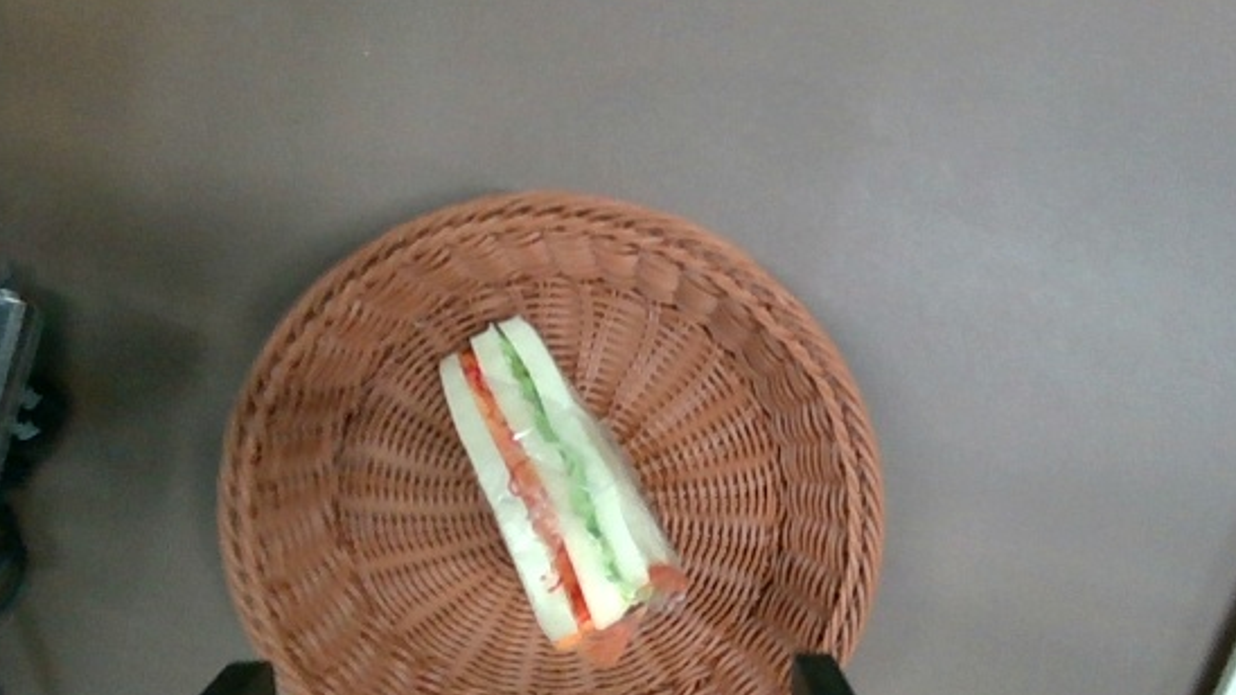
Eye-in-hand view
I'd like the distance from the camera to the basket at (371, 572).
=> The basket at (371, 572) sits about 43.6 cm away.
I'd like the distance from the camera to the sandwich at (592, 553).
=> The sandwich at (592, 553) sits about 32.3 cm away.
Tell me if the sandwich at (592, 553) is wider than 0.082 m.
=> No
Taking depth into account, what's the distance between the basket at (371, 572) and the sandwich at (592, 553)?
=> Estimated: 16.7 cm.
